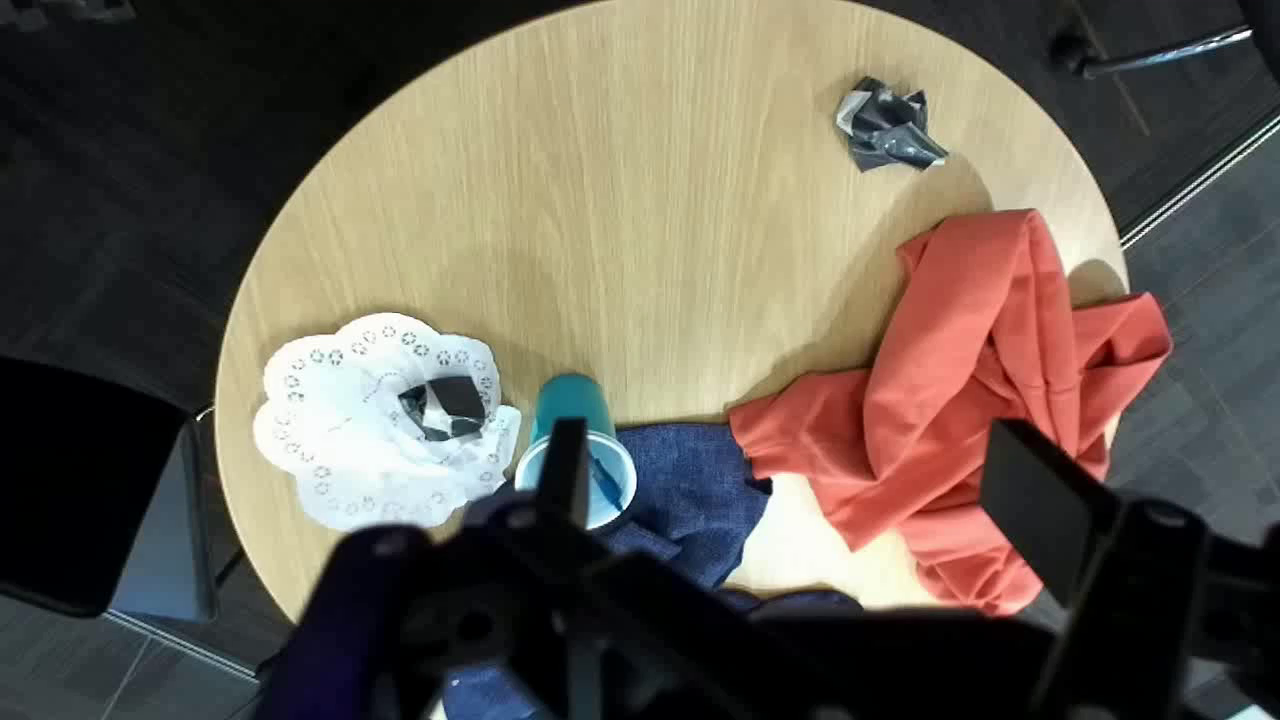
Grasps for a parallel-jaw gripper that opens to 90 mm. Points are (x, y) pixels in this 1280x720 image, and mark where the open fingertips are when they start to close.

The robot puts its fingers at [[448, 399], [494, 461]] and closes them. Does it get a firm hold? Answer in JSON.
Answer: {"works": false, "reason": "finger_hits_object"}

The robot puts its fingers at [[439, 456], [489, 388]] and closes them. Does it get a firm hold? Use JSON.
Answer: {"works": false, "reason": "slips"}

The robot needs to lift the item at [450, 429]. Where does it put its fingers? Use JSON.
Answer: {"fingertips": [[422, 374], [469, 439]]}

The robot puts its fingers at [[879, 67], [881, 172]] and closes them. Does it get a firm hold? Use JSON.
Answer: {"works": true}

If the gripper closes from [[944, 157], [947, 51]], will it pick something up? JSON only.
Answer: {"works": false, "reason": "slips"}

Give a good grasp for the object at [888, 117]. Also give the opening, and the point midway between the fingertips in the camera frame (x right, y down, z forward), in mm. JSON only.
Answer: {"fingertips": [[881, 66], [897, 172]], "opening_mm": 89, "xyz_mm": [197, -195, 594]}

